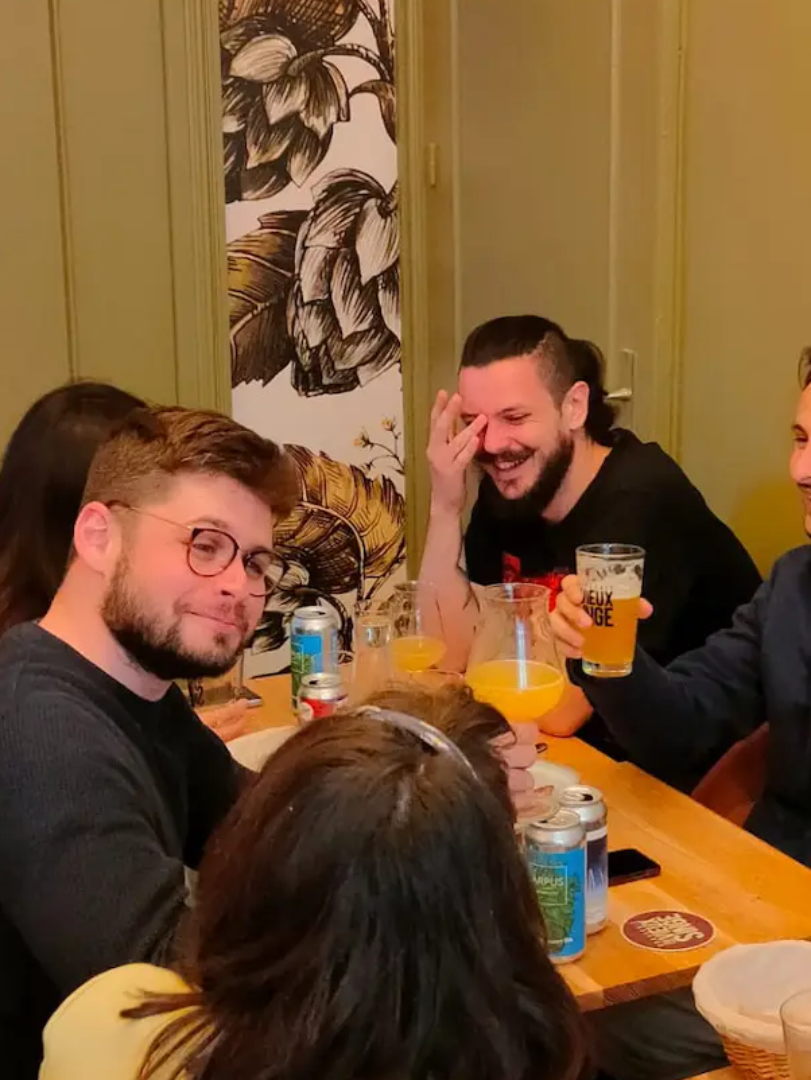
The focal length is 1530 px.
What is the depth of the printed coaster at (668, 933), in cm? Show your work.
Edge pixels: (621, 931), (714, 931)
Physical size ~ 10.3 cm
Size in pixels = 714 - 621 = 93 px
Distance = focal length * physical size / size in pixels = 1530 * 10.3 / 93 = 169.5 cm
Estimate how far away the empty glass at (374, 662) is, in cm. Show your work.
Edge pixels: (371, 610), (362, 703)
Physical size ~ 13.2 cm
Size in pixels = sqrt((371 - 362)**2 + (703 - 610)**2) = 93 px
Distance = focal length * physical size / size in pixels = 1530 * 13.2 / 93 = 217.2 cm
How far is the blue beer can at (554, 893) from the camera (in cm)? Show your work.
Edge pixels: (553, 811), (574, 960)
Physical size ~ 15.4 cm
Size in pixels = sqrt((574 - 553)**2 + (960 - 811)**2) = 150 px
Distance = focal length * physical size / size in pixels = 1530 * 15.4 / 150 = 157.1 cm
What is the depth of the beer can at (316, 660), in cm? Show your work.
Edge pixels: (297, 608), (297, 708)
Physical size ~ 15.5 cm
Size in pixels = 708 - 608 = 100 px
Distance = focal length * physical size / size in pixels = 1530 * 15.5 / 100 = 237.2 cm
